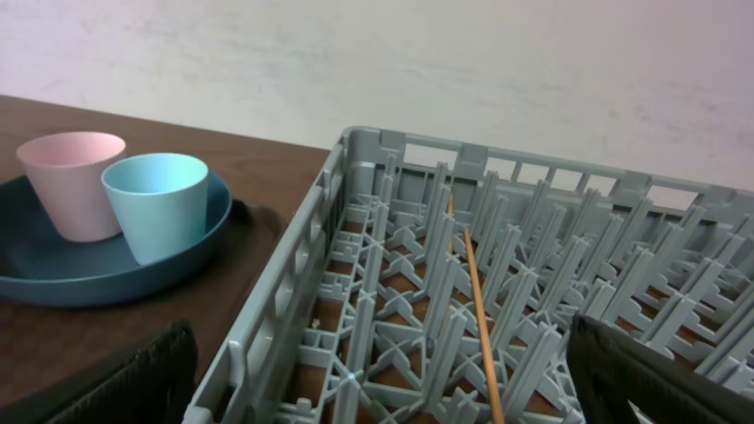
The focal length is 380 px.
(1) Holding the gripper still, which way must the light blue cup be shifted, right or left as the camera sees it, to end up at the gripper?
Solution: right
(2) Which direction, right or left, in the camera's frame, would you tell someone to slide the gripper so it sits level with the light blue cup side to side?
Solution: left
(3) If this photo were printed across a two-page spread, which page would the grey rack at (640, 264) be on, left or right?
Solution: right
